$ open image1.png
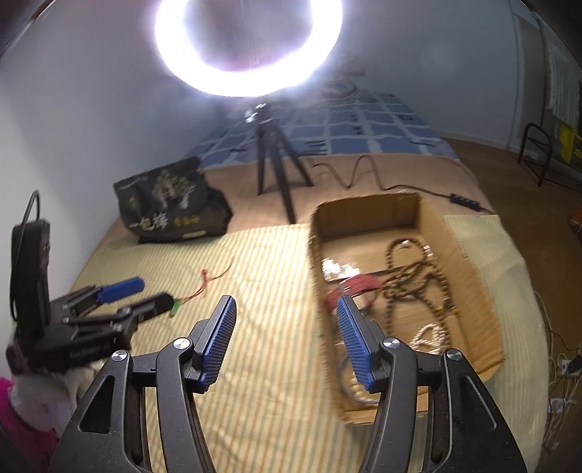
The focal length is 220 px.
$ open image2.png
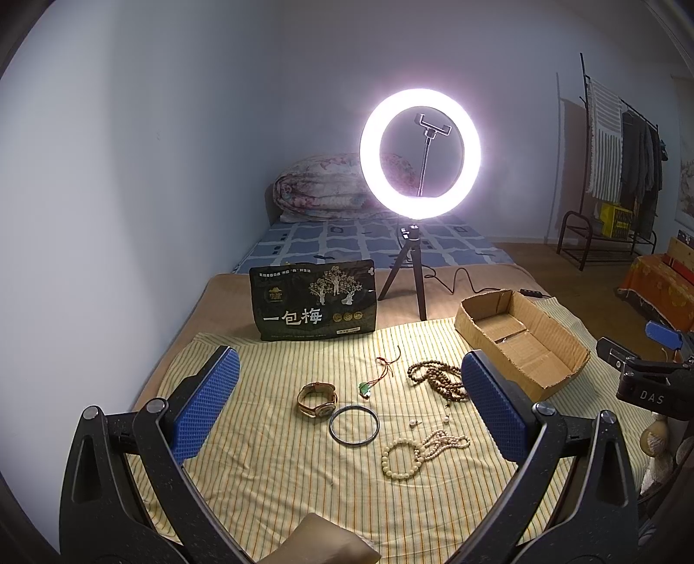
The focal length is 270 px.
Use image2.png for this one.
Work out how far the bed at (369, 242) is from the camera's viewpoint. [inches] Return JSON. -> {"value_in": 40.2}
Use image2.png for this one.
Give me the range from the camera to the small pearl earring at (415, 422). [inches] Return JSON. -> {"value_in": 13.1}
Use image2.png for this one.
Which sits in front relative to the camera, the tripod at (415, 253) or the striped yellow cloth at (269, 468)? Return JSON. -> {"value": "striped yellow cloth"}
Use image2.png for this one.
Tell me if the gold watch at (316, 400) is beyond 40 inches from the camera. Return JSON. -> {"value": false}
